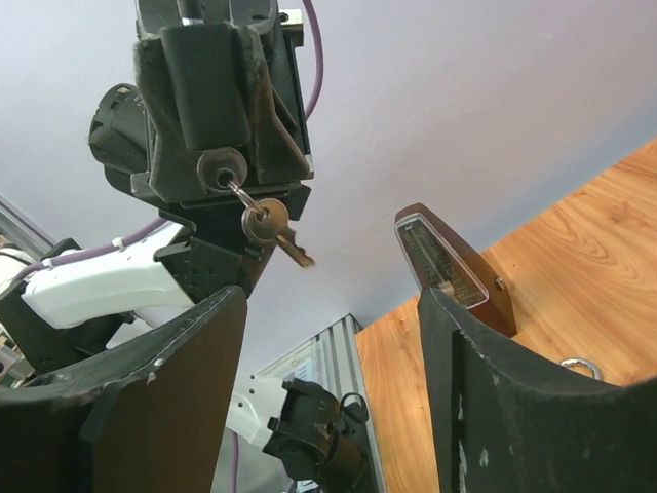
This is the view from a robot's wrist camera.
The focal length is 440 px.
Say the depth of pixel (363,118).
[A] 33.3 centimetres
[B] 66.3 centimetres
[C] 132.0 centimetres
B
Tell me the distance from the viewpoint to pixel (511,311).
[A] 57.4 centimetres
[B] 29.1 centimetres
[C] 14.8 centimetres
A
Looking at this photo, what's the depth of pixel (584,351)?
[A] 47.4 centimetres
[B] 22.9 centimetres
A
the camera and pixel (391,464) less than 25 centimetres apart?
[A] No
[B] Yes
A
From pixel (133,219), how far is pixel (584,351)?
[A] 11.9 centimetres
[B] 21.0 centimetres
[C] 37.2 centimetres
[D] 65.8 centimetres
D
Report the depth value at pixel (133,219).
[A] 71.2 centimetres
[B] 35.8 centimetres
A
